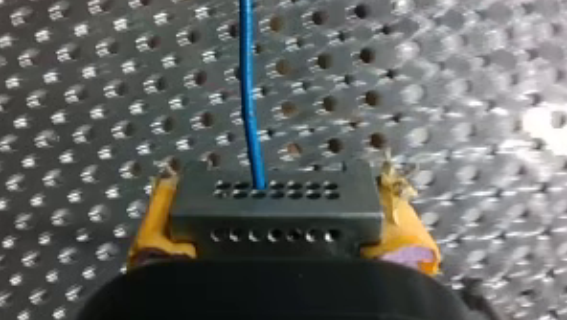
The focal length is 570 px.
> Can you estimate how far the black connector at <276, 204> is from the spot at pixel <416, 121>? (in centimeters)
~16 cm
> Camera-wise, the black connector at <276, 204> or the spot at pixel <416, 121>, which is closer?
the black connector at <276, 204>
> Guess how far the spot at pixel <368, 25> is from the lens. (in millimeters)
~261 mm
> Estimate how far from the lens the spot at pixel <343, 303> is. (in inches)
~3 in
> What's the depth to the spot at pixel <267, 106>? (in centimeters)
~27 cm
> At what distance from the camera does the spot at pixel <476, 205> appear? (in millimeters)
~267 mm
